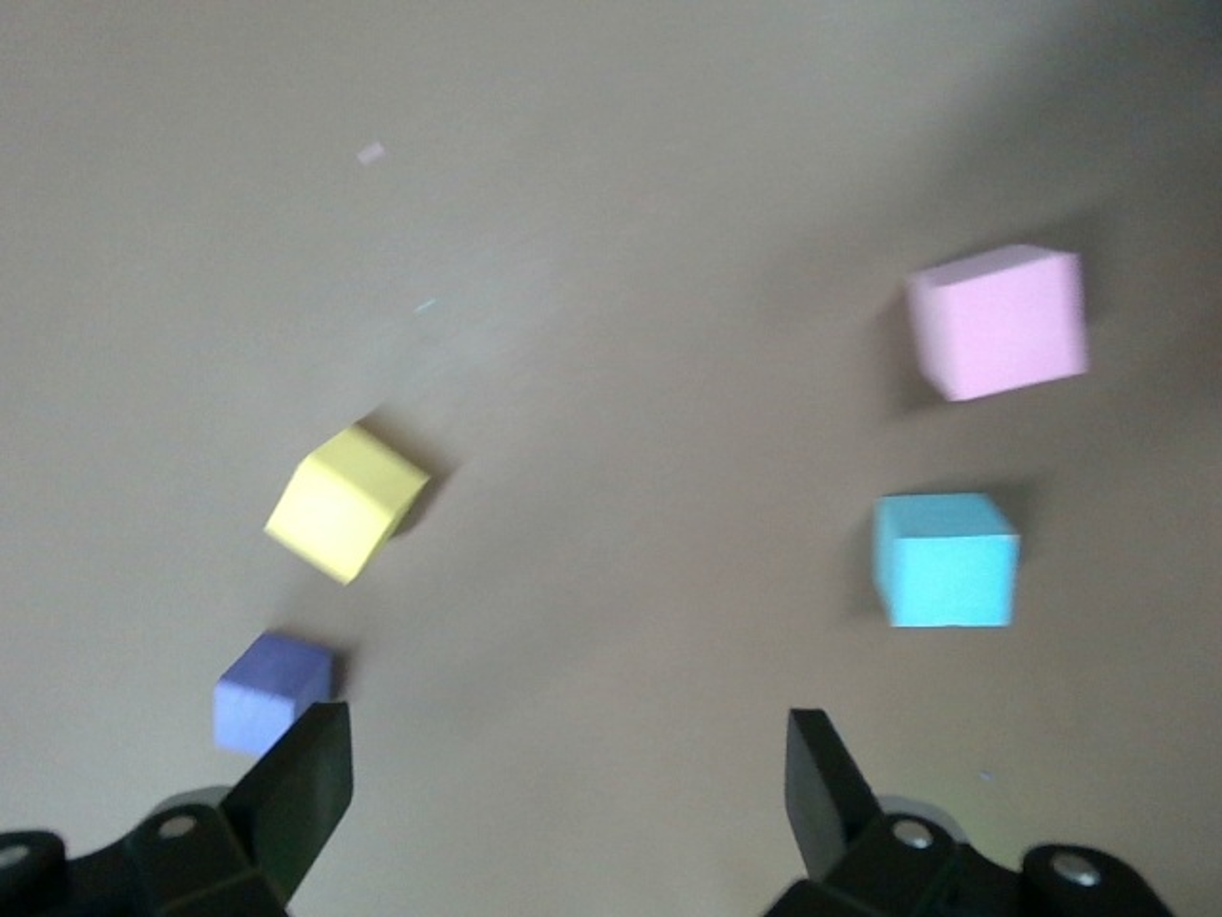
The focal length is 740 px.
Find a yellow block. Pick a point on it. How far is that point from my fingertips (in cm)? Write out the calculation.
Where the fingertips would meet: pixel (570, 746), depth ≈ 16.4 cm
Yellow block: pixel (354, 488), depth ≈ 44.8 cm
Forward = object depth - fingertip depth = 44.8 - 16.4 = 28.4 cm
Right of the fingertips ≈ -14.9 cm
Down from the fingertips ≈ -4.9 cm
Straight-line distance = √(forward² + right² + down²) = √(28.4² + (-14.9)² + (-4.9)²) = 32.4 cm
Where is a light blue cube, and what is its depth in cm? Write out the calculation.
Pixel: (944, 545)
Opposite edges: (947, 495), (947, 625)
Size in the image = 625 - 495 = 130 px
Actual size ≈ 7.8 cm
Distance from the camera = focal length × actual size / size in the image = 740 × 7.8 / 130 = 44.4 cm
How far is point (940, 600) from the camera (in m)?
0.42
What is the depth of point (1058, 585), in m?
0.47
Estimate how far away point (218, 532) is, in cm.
54.2
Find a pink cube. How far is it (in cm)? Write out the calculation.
Pixel: (999, 325)
Opposite edges: (917, 339), (1081, 301)
Size in the image = √((1081 - 917)² + (339 - 301)²) = 168 px
Actual size ≈ 8.5 cm
Distance from the camera = focal length × actual size / size in the image = 740 × 8.5 / 168 = 37.4 cm
